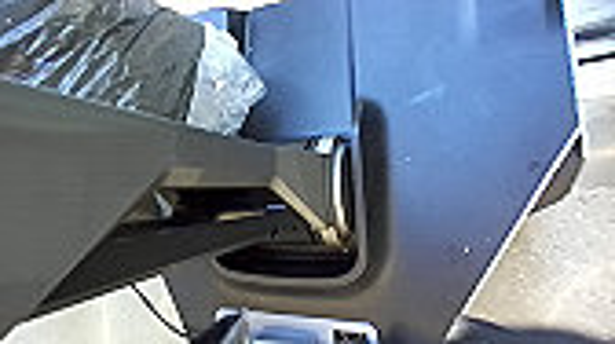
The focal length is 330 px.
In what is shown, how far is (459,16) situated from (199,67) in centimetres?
30.1

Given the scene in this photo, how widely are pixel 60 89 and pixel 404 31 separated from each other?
364mm

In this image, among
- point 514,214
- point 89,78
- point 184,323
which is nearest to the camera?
point 89,78

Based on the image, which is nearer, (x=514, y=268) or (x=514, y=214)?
(x=514, y=214)

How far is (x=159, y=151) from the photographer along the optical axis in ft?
0.484

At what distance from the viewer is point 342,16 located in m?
0.468

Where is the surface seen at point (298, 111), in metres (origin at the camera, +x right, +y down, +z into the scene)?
(-0.011, -0.086, 0.469)

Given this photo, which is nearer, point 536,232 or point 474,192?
point 474,192

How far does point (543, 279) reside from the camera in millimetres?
573

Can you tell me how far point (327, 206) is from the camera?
1.065 ft

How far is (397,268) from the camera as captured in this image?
0.368m

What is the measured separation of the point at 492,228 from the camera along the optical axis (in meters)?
0.343

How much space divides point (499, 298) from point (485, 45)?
46.1cm

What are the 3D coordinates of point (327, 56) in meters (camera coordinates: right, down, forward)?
(0.030, -0.164, 0.467)

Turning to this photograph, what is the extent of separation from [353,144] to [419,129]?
3.14 inches

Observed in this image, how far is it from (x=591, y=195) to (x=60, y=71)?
0.742 m

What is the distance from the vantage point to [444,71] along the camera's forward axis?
15.03 inches

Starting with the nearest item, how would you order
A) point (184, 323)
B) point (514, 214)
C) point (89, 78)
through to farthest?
point (89, 78), point (514, 214), point (184, 323)

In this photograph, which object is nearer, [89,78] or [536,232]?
[89,78]

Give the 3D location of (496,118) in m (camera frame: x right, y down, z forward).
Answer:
(0.204, -0.057, 0.355)

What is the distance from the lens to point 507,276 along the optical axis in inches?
23.43

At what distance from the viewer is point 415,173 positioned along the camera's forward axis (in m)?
0.373

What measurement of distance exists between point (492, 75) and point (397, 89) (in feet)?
0.333
